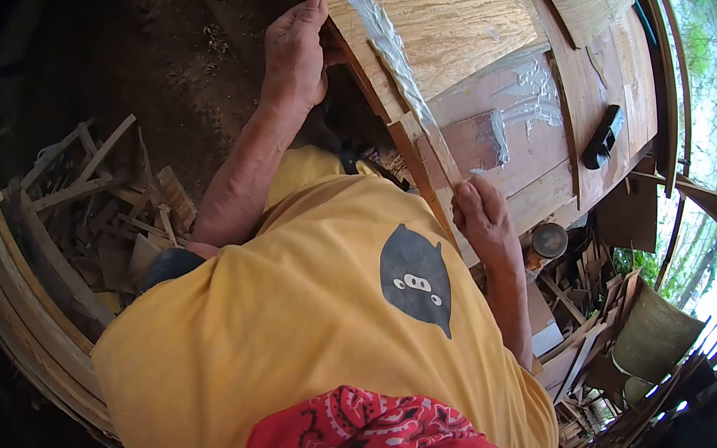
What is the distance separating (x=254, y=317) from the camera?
0.161 metres

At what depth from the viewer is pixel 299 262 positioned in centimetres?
20.3

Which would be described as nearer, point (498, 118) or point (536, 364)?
point (498, 118)

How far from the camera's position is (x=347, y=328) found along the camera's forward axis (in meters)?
0.160

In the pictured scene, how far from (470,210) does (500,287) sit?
11.1 centimetres

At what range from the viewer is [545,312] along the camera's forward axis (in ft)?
5.440

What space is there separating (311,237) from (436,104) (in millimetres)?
342

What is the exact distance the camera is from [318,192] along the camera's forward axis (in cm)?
33.5

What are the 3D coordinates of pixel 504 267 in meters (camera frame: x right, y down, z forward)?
(0.176, 0.055, 0.287)

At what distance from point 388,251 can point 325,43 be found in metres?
0.238

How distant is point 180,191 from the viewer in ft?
3.663

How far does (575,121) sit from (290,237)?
65.9 centimetres

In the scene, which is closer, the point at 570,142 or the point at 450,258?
the point at 450,258

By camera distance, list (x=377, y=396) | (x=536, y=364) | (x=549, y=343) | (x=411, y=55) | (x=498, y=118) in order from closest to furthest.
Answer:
(x=377, y=396), (x=411, y=55), (x=498, y=118), (x=536, y=364), (x=549, y=343)

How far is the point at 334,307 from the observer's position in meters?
0.171

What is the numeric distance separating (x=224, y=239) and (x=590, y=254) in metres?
2.487

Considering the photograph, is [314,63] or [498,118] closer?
[314,63]

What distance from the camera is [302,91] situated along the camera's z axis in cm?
22.5

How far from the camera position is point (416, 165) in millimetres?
490

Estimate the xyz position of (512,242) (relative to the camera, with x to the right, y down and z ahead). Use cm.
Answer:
(18.5, 2.4, 28.3)

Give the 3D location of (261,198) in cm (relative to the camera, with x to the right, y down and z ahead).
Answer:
(-12.1, -3.1, 31.6)

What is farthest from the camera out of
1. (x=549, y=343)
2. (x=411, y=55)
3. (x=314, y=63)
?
(x=549, y=343)

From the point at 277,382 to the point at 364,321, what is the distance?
6.9cm
